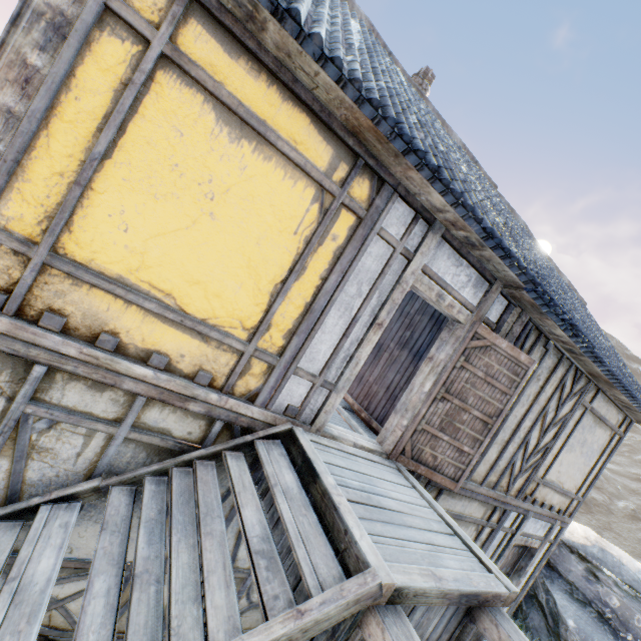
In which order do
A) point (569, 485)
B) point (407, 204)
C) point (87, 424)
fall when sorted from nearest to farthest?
point (87, 424)
point (407, 204)
point (569, 485)

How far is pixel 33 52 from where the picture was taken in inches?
82.4

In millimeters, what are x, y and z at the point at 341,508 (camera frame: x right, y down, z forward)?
(162, 1479, 2523)

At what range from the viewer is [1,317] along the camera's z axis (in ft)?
7.72

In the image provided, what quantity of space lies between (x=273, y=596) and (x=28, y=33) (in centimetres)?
389

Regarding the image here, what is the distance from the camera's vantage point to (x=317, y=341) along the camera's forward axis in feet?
11.6

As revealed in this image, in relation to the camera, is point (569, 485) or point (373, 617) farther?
point (569, 485)

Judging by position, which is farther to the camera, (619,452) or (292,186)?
(619,452)

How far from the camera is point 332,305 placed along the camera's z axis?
3447 millimetres

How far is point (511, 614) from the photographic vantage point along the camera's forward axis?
779cm

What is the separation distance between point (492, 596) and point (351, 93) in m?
4.20

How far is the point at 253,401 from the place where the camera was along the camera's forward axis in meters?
3.41

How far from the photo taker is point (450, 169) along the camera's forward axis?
11.4ft

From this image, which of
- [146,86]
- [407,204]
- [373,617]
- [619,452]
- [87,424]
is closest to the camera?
[373,617]

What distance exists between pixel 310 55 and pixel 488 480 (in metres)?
6.59

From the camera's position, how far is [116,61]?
2.26 metres

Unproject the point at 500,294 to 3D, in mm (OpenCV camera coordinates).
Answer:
(2531, -360, 4512)

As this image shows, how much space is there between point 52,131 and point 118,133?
403 millimetres

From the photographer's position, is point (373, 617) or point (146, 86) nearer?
point (373, 617)

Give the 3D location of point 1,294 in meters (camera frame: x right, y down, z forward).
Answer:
(-2.32, -0.19, 2.33)

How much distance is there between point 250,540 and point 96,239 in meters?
2.55

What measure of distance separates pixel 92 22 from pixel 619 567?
14.5 meters

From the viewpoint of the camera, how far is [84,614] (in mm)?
1933
